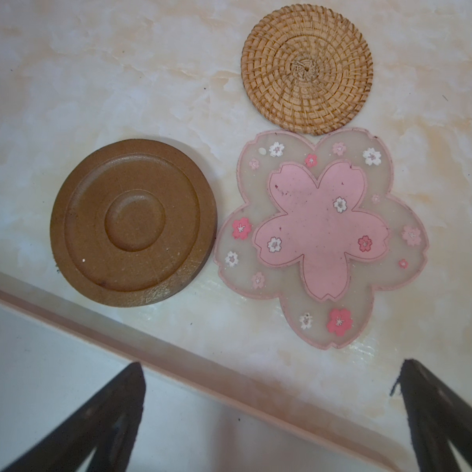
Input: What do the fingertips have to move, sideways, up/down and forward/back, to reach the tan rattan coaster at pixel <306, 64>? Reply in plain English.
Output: Estimate: 2.8 cm to the right, 10.3 cm up and 18.9 cm forward.
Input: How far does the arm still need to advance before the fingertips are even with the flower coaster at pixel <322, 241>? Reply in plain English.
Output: 10.8 cm from the fingertips.
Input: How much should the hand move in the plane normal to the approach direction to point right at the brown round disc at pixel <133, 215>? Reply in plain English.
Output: Correction is 9.8 cm to the left and 1.2 cm up.
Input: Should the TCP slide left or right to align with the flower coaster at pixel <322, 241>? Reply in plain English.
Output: The answer is right.
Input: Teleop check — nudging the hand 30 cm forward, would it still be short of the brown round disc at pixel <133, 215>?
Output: no
